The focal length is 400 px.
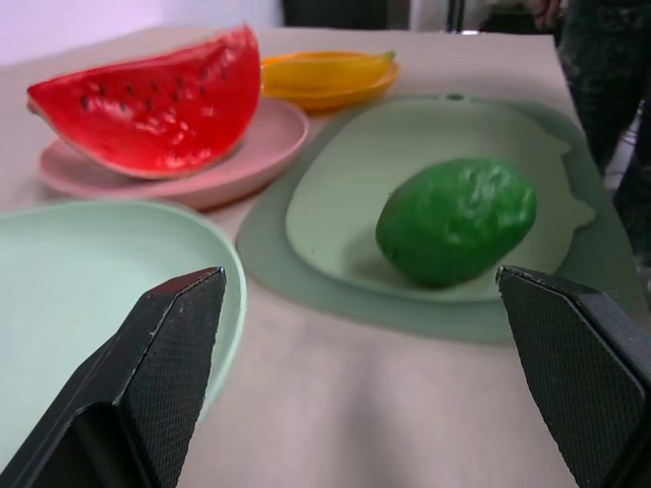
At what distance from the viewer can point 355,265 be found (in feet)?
0.658

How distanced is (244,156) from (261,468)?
0.237 m

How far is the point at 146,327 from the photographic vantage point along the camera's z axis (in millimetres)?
67

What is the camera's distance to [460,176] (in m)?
0.168

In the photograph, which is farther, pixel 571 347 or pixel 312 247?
pixel 312 247

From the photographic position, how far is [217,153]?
304 mm

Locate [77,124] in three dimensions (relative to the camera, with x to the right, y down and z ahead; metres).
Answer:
(-0.153, -0.075, 0.244)

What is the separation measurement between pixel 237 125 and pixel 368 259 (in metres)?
0.177

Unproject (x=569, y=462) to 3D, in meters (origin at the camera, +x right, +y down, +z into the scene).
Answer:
(0.045, 0.040, 0.072)

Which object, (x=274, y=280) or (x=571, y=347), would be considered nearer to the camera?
(x=571, y=347)

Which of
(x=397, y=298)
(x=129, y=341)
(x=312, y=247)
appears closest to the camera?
(x=129, y=341)

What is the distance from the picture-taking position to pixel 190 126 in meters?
0.293

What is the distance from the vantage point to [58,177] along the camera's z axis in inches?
10.40

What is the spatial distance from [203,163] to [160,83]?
6.1 cm

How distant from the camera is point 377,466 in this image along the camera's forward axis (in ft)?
0.420

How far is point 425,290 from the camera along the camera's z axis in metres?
0.185

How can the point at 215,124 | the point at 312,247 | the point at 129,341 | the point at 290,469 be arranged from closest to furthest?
the point at 129,341 → the point at 290,469 → the point at 312,247 → the point at 215,124

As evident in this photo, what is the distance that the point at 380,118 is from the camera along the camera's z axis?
36.5 centimetres

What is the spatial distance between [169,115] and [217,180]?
0.076 m

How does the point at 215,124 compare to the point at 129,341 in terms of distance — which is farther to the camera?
the point at 215,124

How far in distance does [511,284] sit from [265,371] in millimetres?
101

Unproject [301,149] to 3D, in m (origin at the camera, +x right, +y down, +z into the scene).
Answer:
(-0.018, -0.069, 0.291)

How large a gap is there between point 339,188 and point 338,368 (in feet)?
0.448
